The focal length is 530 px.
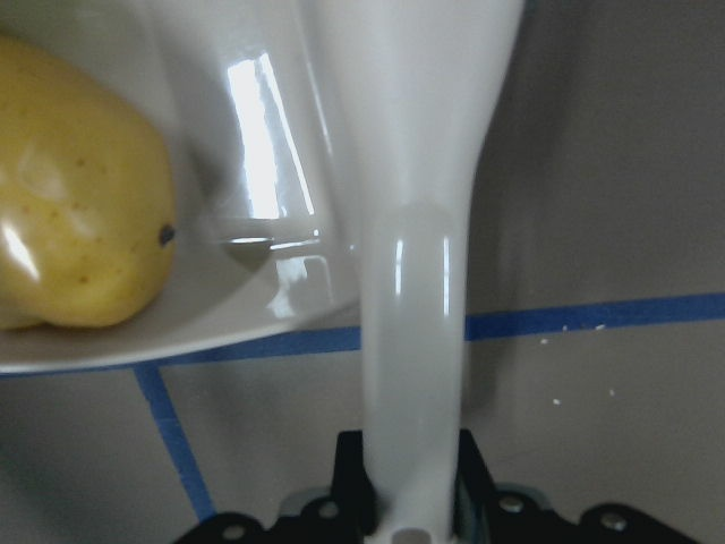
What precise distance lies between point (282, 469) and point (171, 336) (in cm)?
8.4

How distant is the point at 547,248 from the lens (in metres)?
0.159

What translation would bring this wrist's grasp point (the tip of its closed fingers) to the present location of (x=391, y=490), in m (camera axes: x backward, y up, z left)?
(0.034, 0.006, 0.006)

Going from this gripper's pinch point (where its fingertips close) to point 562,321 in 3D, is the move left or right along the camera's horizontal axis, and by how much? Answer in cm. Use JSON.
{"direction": "right", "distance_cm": 5.2}

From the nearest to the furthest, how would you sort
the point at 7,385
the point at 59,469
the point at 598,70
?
the point at 598,70, the point at 7,385, the point at 59,469

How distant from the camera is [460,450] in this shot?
0.142 meters

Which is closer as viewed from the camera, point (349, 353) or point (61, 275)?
point (61, 275)

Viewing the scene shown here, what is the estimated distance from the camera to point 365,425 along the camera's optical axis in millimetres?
128

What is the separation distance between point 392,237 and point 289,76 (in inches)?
2.28

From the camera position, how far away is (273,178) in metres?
0.152

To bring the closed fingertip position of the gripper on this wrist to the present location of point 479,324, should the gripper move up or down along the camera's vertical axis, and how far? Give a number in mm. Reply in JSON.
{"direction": "up", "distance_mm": 41}

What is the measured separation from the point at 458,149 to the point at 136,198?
0.073 m

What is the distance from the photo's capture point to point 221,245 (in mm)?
163

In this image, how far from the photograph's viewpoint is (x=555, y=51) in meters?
0.134

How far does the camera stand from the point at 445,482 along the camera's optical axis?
0.127 metres

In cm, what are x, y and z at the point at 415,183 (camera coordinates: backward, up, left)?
(-10.8, 1.9, -1.0)

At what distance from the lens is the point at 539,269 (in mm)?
163

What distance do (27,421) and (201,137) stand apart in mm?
145

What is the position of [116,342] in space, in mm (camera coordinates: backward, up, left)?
(-151, -20, 71)

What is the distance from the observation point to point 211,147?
14.9 centimetres

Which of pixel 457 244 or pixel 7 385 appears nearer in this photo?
pixel 457 244

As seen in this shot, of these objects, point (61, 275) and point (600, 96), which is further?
point (600, 96)

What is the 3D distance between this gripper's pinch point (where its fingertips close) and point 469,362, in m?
0.042

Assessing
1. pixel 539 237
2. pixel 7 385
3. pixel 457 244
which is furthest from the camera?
pixel 7 385

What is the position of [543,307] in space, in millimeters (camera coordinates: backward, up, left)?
(-169, -11, -58)

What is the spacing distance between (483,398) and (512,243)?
6.1 cm

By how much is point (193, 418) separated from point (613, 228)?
6.40 inches
